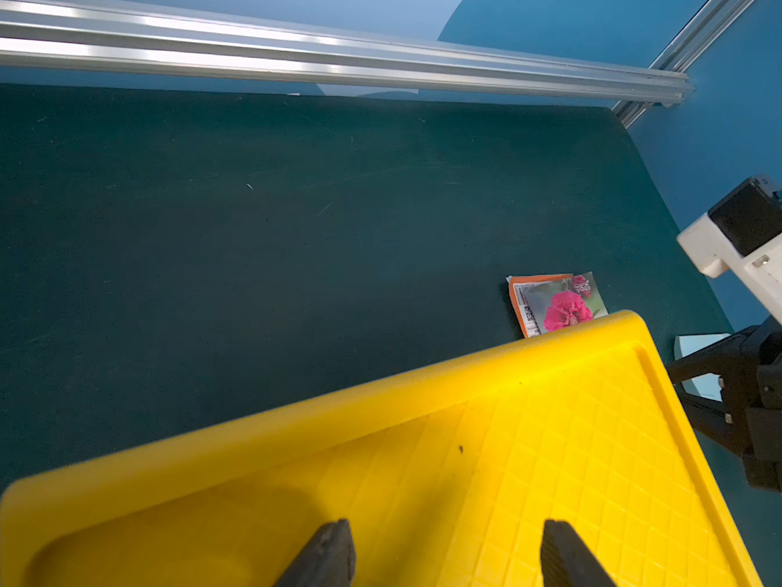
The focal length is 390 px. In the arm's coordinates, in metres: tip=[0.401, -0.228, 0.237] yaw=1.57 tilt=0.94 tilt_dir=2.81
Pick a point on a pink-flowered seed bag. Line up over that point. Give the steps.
Pink-flowered seed bag: at (564, 306)
Going straight down, the gripper lands at: (416, 507)
Offset right in the image ≈ 0.241 m
Offset up in the image ≈ 0.168 m
Image right, in the arm's axes = (cos(yaw), sin(yaw)) = (cos(1.57), sin(1.57)) = (0.001, 1.000)
Image up, in the arm's axes = (-sin(yaw), cos(yaw)) = (-1.000, 0.001)
Move = offset right * image right + offset up * image up = 0.241 * (0.001, 1.000) + 0.168 * (-1.000, 0.001) = (-0.168, 0.241) m
Target = tip + move = (0.401, -0.228) + (-0.168, 0.241) = (0.233, 0.013) m
Distance to move = sqrt((-0.168)^2 + 0.241^2) = 0.294 m
Already lined up (within 0.02 m)? 0.294 >= 0.02, so no
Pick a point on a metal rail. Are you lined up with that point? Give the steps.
Metal rail: at (260, 56)
Going straight down, the gripper lands at: (416, 507)
Offset right in the image ≈ -0.097 m
Offset up in the image ≈ 0.316 m
Image right, in the arm's axes = (cos(yaw), sin(yaw)) = (cos(1.57), sin(1.57)) = (0.001, 1.000)
Image up, in the arm's axes = (-sin(yaw), cos(yaw)) = (-1.000, 0.001)
Move = offset right * image right + offset up * image up = -0.097 * (0.001, 1.000) + 0.316 * (-1.000, 0.001) = (-0.316, -0.097) m
Target = tip + move = (0.401, -0.228) + (-0.316, -0.097) = (0.085, -0.325) m
Distance to move = sqrt((-0.316)^2 + (-0.097)^2) = 0.331 m
Lined up (within 0.02 m)? 0.331 >= 0.02, so no
